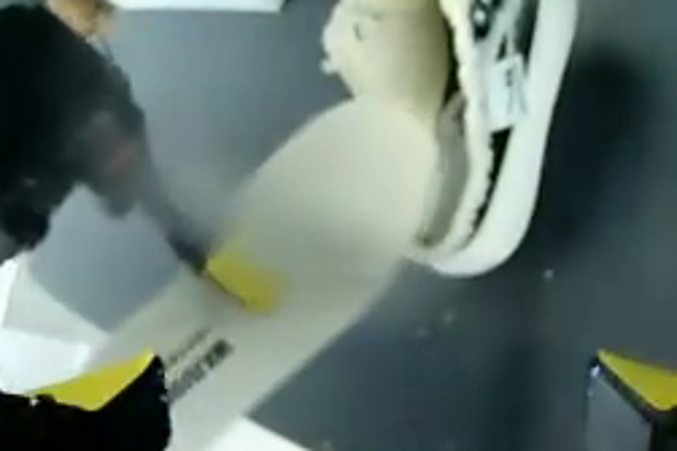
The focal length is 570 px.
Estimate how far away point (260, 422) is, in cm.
36.9
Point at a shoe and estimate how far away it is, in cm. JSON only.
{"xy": [454, 22], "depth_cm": 25.4}
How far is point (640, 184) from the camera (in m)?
0.282
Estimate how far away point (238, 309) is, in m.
0.243
